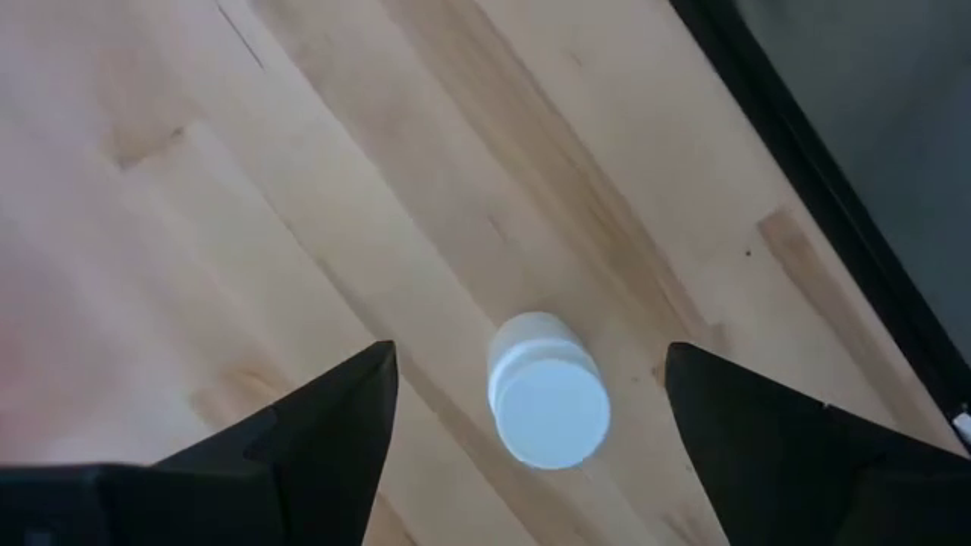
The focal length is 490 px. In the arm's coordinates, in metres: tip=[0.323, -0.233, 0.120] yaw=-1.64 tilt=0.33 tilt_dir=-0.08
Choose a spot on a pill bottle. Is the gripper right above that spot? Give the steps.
Pill bottle: pixel (548, 390)
Spot straight below the gripper: (509, 310)
Offset right in the picture ≈ 0.008 m
Offset up in the picture ≈ -0.017 m
Picture right, in the arm's axes = (cos(yaw), sin(yaw)) = (cos(-1.64), sin(-1.64)) = (-0.069, -0.998)
Picture up, in the arm's axes = (-sin(yaw), cos(yaw)) = (0.998, -0.069)
Move = offset right · picture right + offset up · picture up = 0.008 · (-0.069, -0.998) + (-0.017) · (0.998, -0.069) = (-0.018, -0.007) m
New position = tip + move = (0.323, -0.233) + (-0.018, -0.007) = (0.305, -0.240) m
Distance to move = √((-0.018)² + (-0.007)²) = 0.019 m
Lined up (within 0.02 m)? 0.019 < 0.02, so yes
